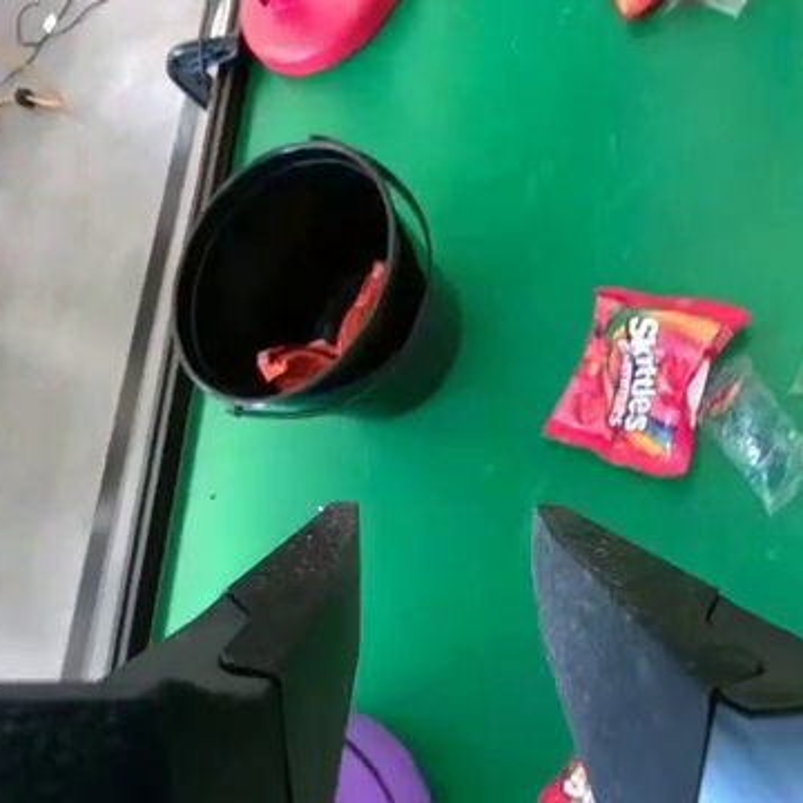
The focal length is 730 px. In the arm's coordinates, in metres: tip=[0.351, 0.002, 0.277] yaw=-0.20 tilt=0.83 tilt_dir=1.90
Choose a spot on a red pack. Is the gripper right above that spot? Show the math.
Red pack: at (627, 411)
Spot straight below the gripper: (695, 624)
Error right in the image ≈ -0.016 m
Error up in the image ≈ 0.105 m
Image right, in the arm's axes = (cos(yaw), sin(yaw)) = (cos(-0.20), sin(-0.20)) = (0.980, -0.199)
Image up, in the arm's axes = (-sin(yaw), cos(yaw)) = (0.199, 0.980)
Move = error right × image right + error up × image up = -0.016 × (0.980, -0.199) + 0.105 × (0.199, 0.980) = (0.005, 0.106) m
Target = tip + move = (0.351, 0.002) + (0.005, 0.106) = (0.356, 0.108) m
Distance to move = √(0.005² + 0.106²) = 0.106 m
Lined up (within 0.02 m)? 0.106 ≥ 0.02, so no
